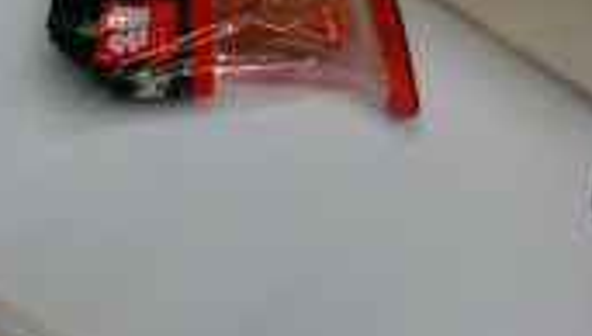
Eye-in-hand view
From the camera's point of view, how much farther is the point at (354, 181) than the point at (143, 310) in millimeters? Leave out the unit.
54
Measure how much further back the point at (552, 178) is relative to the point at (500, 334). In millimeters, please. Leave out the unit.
52
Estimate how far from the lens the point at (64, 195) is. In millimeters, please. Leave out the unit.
259
